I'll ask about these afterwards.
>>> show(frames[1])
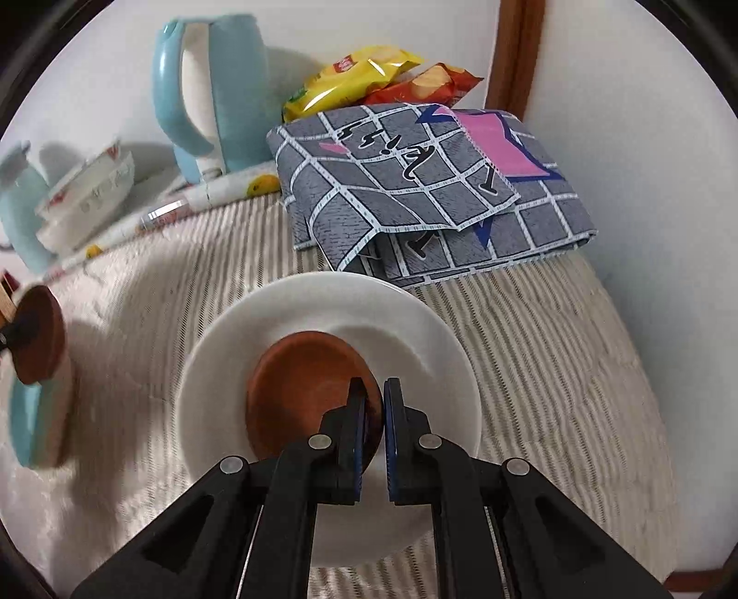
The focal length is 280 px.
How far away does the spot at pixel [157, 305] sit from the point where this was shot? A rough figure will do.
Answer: 19 cm
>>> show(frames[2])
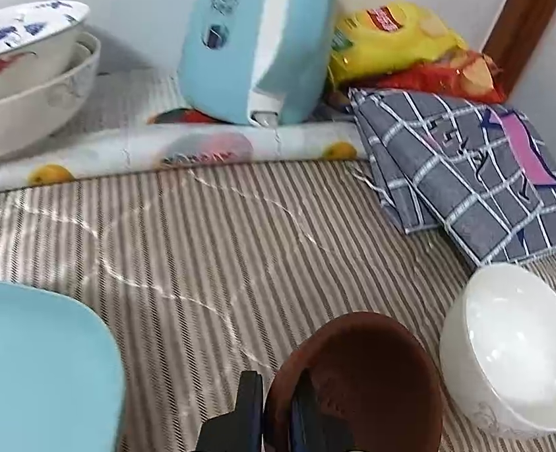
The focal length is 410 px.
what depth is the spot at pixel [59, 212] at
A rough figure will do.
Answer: 27 cm
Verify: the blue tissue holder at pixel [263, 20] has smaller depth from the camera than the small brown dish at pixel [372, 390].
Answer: No
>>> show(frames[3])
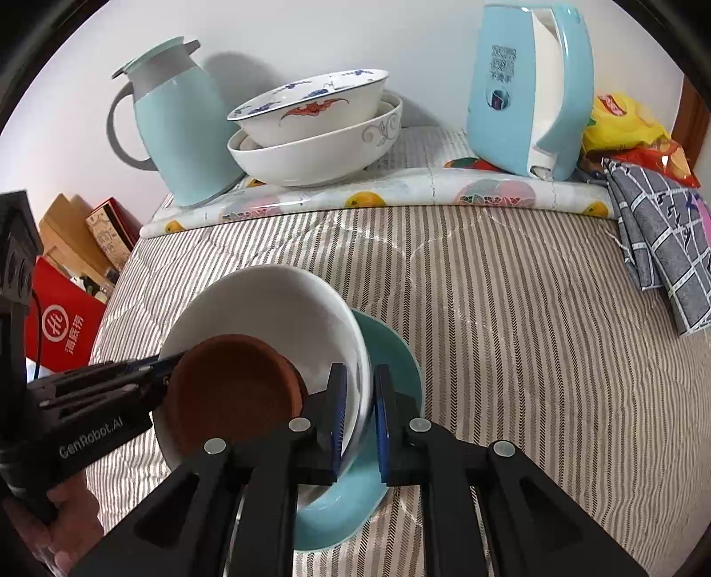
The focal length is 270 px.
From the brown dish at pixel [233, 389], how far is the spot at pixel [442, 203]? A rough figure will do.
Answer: 22 cm
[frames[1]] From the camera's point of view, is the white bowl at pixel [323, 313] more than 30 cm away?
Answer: No
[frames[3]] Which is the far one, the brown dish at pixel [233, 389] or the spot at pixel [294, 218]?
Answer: The spot at pixel [294, 218]
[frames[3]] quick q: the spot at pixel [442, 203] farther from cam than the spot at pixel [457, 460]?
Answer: Yes
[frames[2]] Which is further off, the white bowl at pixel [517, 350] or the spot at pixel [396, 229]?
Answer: The spot at pixel [396, 229]
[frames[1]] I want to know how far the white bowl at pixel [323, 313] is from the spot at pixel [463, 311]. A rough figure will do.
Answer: 10 cm
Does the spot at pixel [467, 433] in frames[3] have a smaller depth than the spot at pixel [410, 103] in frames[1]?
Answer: Yes
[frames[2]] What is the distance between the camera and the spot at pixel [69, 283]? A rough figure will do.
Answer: 23 cm
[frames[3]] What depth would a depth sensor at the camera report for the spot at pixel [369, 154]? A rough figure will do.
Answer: 22 cm
